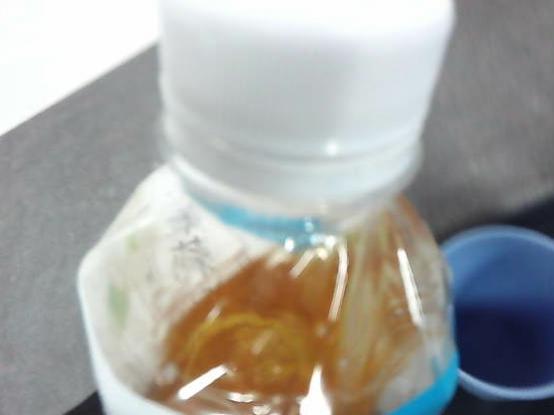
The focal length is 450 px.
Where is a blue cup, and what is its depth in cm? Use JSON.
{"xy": [508, 269], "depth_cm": 25.2}
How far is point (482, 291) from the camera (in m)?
0.278
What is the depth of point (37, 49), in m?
0.555
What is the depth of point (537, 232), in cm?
32.6
